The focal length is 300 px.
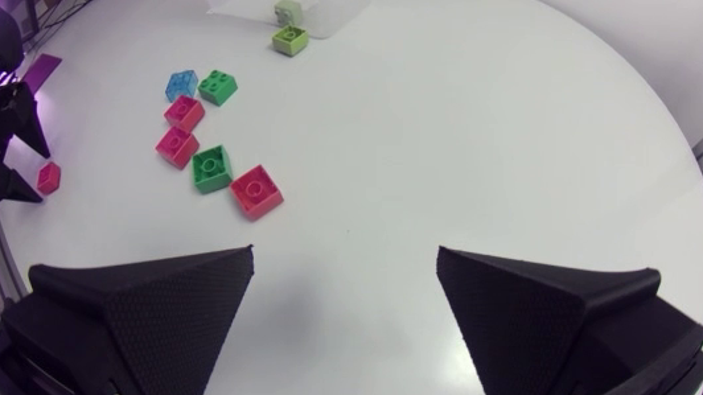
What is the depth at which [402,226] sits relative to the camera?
240 millimetres

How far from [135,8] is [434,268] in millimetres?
736

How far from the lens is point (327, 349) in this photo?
0.20 meters

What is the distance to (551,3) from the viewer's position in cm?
44.1

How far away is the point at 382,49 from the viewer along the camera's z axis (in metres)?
0.33

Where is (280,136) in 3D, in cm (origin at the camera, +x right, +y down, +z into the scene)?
(-6.7, -5.7, 27.6)

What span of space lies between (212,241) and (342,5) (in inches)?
11.95

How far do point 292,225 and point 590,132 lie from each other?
0.37 meters

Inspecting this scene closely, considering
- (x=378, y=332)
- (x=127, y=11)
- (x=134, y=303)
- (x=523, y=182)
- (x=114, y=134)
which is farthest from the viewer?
(x=127, y=11)

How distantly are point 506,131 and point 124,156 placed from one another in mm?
422

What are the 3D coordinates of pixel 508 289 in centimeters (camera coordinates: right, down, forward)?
(3.8, 2.3, 6.3)

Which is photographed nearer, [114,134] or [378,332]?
[378,332]

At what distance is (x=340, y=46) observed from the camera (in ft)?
1.09

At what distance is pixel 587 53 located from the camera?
36.9 cm

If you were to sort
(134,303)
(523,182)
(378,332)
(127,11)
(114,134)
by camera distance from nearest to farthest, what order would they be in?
(134,303), (378,332), (523,182), (114,134), (127,11)

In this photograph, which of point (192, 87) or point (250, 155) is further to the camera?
point (192, 87)

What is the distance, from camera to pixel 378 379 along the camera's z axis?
0.19 metres

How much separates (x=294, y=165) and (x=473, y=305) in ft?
0.69

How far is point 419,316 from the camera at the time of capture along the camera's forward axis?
0.690ft

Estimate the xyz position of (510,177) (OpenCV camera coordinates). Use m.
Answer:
(0.153, -0.017, 0.260)

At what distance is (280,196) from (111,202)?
7.73 inches

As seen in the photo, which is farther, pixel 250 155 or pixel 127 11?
pixel 127 11

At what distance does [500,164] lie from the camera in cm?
26.6
